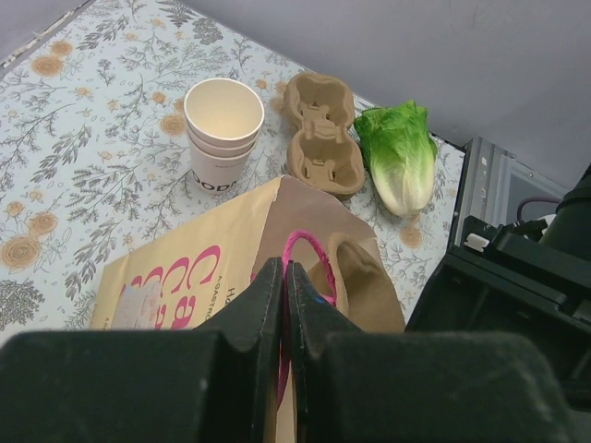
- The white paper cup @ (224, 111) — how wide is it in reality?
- Roughly 8.6 cm.
